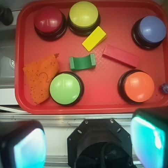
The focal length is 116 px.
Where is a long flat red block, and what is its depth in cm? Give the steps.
Pixel: (121, 56)
Edge pixels: (104, 49), (138, 63)
Apparent size = √((138 − 104)² + (63 − 49)²) = 37 px
Real size ≈ 8.9 cm
Depth = focal length × real size ÷ apparent size = 116 × 8.9 ÷ 37 = 27.9 cm
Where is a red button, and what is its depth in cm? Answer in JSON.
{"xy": [48, 21], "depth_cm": 26.9}
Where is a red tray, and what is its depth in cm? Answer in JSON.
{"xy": [98, 101], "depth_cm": 29.7}
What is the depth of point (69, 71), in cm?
28.7
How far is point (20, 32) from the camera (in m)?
0.291
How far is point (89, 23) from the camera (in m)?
0.271
